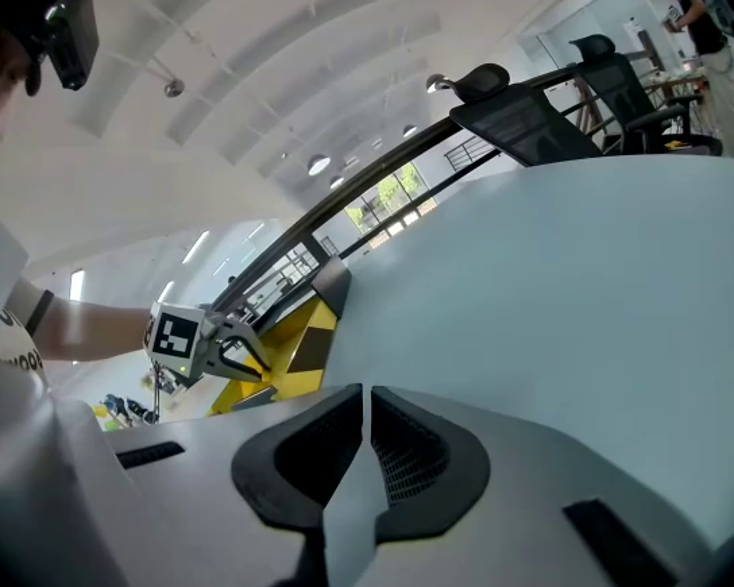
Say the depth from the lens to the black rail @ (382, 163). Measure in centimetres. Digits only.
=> 70.7
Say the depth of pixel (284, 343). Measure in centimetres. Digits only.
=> 40.6
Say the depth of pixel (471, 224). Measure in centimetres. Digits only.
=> 33.5
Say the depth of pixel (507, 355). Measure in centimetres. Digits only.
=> 11.9
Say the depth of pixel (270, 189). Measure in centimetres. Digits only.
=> 474.6
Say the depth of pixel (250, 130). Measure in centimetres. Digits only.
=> 293.8
